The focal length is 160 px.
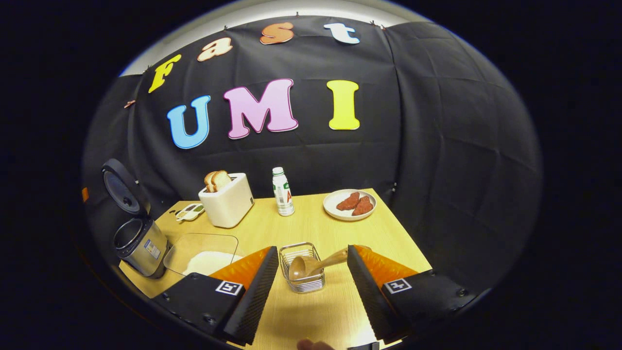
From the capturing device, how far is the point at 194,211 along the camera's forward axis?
0.58m

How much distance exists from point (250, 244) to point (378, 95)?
38.31 inches

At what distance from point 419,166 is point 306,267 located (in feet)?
2.57

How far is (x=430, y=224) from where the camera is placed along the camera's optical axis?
63.4cm

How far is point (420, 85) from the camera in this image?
0.52m

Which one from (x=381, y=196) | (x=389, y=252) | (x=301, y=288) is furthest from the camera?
(x=381, y=196)

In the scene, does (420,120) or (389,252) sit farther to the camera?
(420,120)

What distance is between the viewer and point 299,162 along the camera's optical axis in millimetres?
777

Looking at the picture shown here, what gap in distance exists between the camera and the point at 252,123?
68.4cm

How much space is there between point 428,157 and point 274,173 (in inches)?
29.42

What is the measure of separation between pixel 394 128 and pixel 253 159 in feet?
2.62

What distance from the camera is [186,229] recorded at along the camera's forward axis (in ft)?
1.53

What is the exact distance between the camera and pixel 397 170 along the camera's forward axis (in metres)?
0.85

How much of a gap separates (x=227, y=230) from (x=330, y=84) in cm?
87.3

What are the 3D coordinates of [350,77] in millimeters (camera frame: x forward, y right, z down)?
(632, 207, -616)

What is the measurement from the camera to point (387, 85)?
65.5 centimetres

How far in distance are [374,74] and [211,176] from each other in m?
0.99

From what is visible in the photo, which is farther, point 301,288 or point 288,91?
point 288,91

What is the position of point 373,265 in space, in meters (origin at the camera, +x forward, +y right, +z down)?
(0.095, 0.047, 0.074)

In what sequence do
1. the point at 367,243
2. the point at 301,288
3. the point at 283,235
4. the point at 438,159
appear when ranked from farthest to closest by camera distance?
1. the point at 438,159
2. the point at 283,235
3. the point at 367,243
4. the point at 301,288

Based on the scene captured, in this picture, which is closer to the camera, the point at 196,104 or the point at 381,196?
the point at 196,104

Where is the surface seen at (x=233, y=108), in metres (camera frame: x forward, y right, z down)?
(0.639, -0.399, -0.414)

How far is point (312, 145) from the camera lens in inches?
29.55
